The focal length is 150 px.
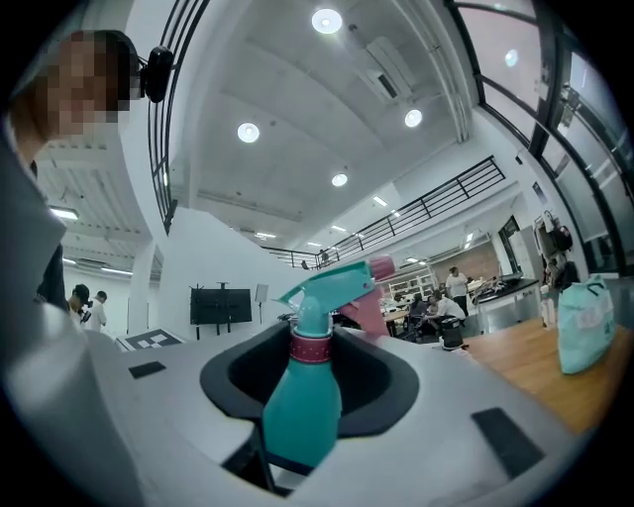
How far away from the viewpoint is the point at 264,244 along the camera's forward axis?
7.72m

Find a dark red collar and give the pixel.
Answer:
(310, 347)

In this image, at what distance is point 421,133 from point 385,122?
118.0cm

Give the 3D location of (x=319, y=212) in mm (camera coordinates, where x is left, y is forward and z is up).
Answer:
(-242, 6319, 1659)

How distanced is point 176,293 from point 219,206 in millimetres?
4011

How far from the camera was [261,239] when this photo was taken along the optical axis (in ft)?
23.96

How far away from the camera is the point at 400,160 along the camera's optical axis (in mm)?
4084

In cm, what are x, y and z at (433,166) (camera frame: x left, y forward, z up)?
(-346.4, 331.9, 243.9)

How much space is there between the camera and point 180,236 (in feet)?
8.27

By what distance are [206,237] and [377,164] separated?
5533 millimetres

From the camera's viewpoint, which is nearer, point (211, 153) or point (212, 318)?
point (212, 318)

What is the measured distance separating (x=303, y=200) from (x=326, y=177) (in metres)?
1.28

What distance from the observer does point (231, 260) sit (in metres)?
3.15

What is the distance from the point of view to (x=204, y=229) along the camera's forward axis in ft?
9.61

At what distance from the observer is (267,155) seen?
12.772 ft

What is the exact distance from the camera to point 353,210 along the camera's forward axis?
6111 mm

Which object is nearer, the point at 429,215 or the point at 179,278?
the point at 179,278
